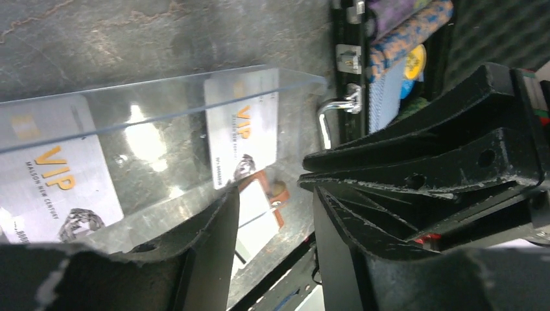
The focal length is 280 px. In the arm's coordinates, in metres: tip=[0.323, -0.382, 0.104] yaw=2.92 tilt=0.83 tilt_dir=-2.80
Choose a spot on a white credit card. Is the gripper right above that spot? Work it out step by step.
White credit card: at (241, 122)
Spot straight below the gripper: (189, 139)
Offset right in the picture ≈ 0.037 m
Offset up in the picture ≈ 0.008 m
Picture right, in the arm's axes = (cos(yaw), sin(yaw)) = (cos(2.92), sin(2.92)) = (-0.976, 0.220)
Picture up, in the arm's axes = (-sin(yaw), cos(yaw)) = (-0.220, -0.976)
Move = offset right × picture right + offset up × picture up = 0.037 × (-0.976, 0.220) + 0.008 × (-0.220, -0.976) = (-0.038, 0.000) m
Target = tip + move = (0.323, -0.382) + (-0.038, 0.000) = (0.285, -0.382) m
Length of the move = √((-0.038)² + 0.000²) = 0.038 m
Lined up (within 0.02 m)? 0.038 ≥ 0.02, so no
